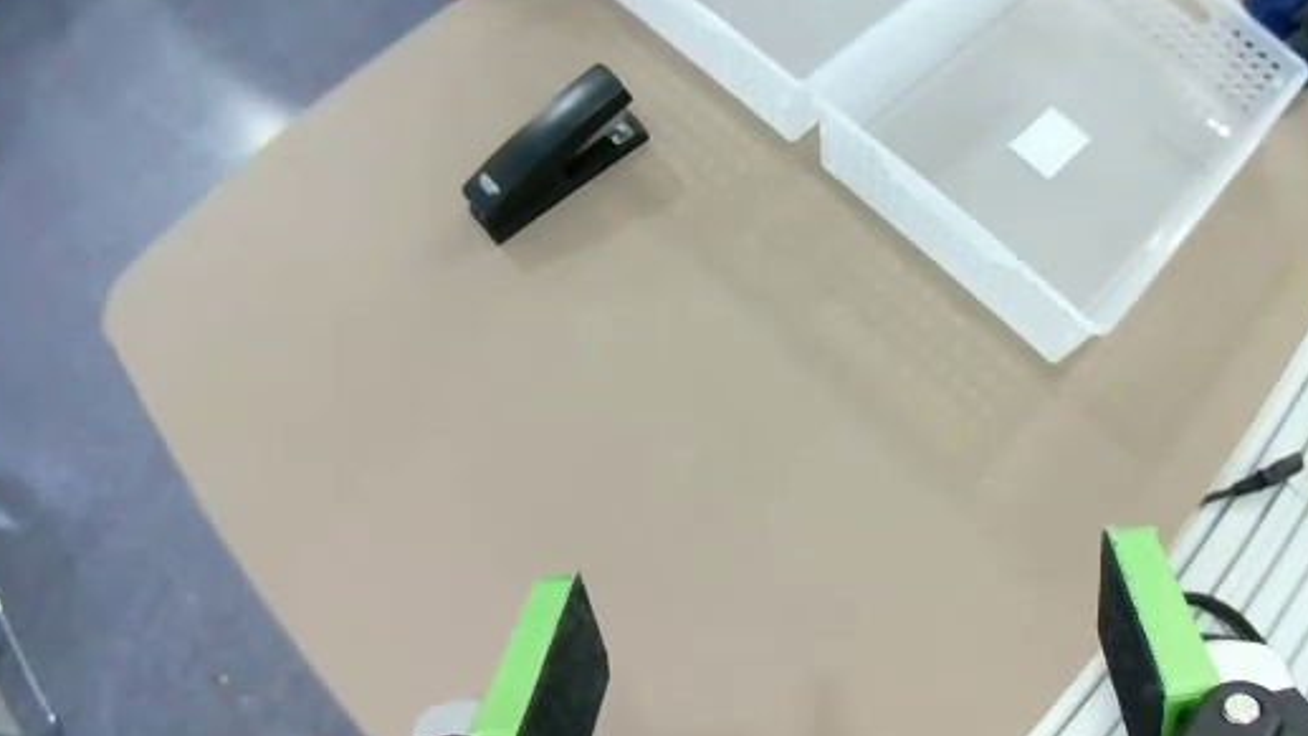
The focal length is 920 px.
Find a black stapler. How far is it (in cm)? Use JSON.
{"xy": [585, 130], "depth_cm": 52.1}
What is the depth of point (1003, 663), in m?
0.46
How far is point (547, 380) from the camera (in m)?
0.51
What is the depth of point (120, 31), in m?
1.75
